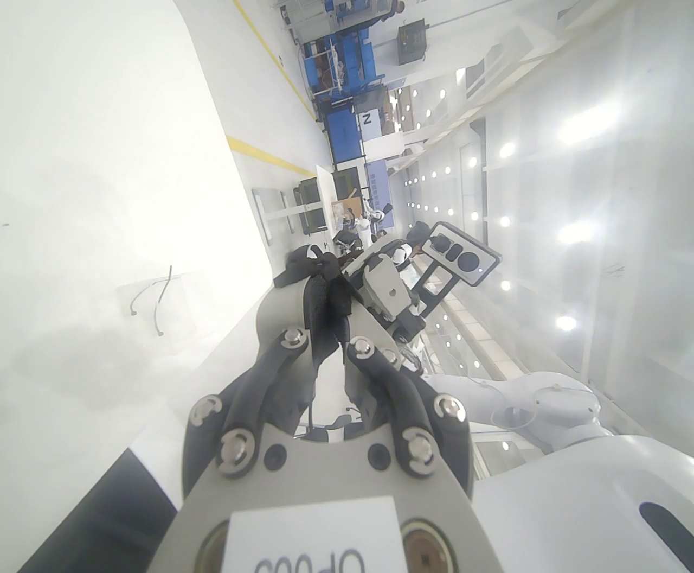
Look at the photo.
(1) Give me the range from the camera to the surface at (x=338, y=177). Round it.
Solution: ~124 inches
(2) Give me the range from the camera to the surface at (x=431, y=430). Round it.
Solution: ~3 inches
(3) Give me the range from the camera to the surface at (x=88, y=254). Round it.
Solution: ~10 inches
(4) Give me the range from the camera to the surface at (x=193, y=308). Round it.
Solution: ~15 inches
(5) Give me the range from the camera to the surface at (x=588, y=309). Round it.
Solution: ~148 inches
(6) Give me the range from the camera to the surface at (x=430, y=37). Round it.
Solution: ~176 inches
